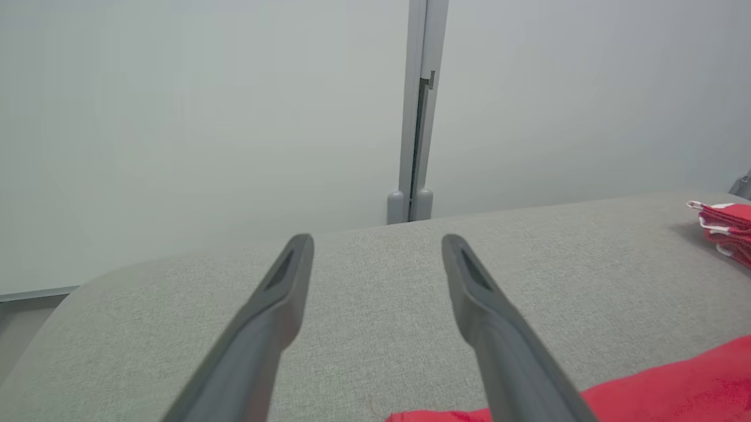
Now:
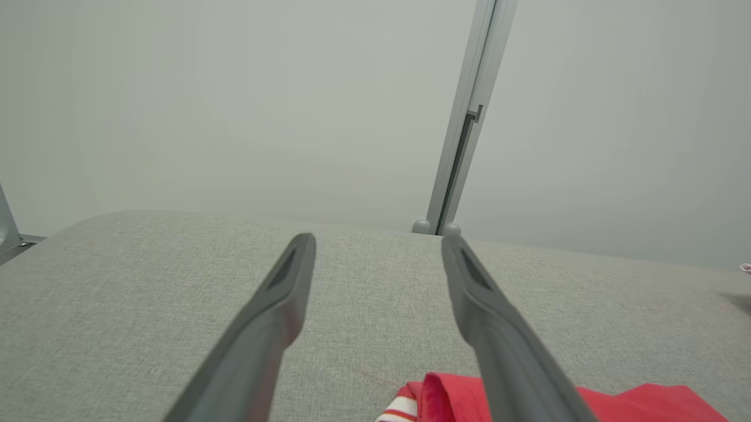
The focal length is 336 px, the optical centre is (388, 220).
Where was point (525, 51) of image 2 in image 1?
[468, 6]
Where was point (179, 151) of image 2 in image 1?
[130, 179]
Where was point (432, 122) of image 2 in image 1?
[387, 97]
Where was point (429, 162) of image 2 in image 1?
[391, 136]
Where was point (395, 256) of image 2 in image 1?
[385, 266]
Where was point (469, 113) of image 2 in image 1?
[422, 79]
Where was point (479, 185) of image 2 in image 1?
[443, 148]
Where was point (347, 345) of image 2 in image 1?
[369, 380]
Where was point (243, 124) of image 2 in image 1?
[191, 138]
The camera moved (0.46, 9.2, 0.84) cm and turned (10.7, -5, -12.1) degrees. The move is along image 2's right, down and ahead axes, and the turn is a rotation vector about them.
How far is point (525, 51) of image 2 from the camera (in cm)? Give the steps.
Same point in image 1: (468, 6)
Lens distortion: small
Without the rotation = (468, 6) rotated by (-10.7, 5, 12.1) degrees = (526, 103)
Disparity in y = 103 - 51 = 52 px
Pixels from centre = 103 - 220 = -117 px
Depth = (focal length * move down - pixels from centre * move ahead) / disparity = (336 * 9.2 - (-117) * 0.84) / 52 = (3091.2 - (-98.28)) / 52 = 3189.48 / 52 = 61.3 cm
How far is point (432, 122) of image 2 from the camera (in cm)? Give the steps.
Same point in image 1: (387, 97)
Lens distortion: small
Without the rotation = (387, 97) rotated by (-10.7, 5, 12.1) degrees = (434, 169)
Disparity in y = 169 - 122 = 47 px
Pixels from centre = 169 - 220 = -51 px
Depth = (focal length * move down - pixels from centre * move ahead) / disparity = (336 * 9.2 - (-51) * 0.84) / 47 = (3091.2 - (-42.84)) / 47 = 3134.04 / 47 = 66.7 cm
